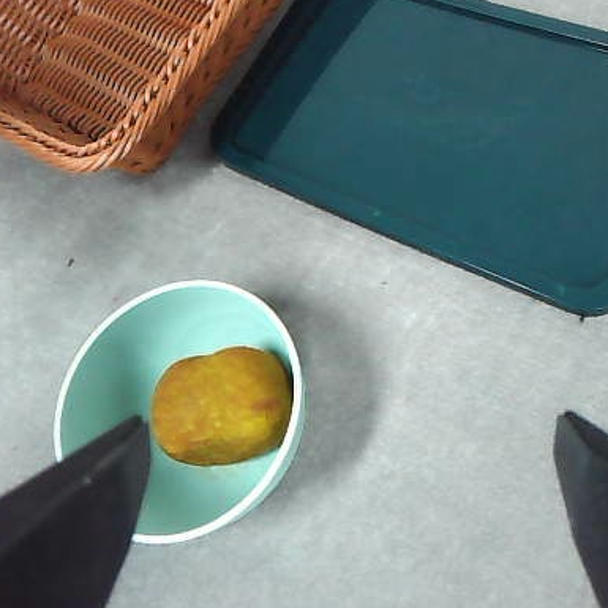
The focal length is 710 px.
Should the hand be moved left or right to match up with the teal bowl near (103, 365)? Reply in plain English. With respect to the fingers, the teal bowl near (103, 365) is located on the left.
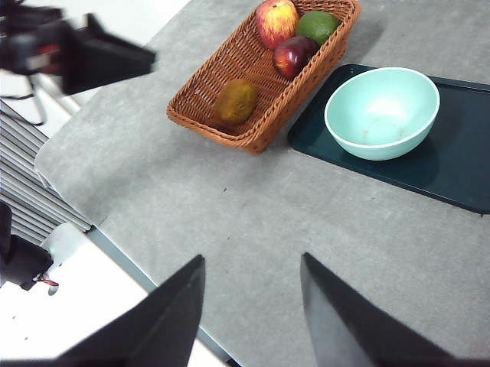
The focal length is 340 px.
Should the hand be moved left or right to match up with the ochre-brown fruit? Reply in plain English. With respect to the fingers, the ochre-brown fruit is located on the left.
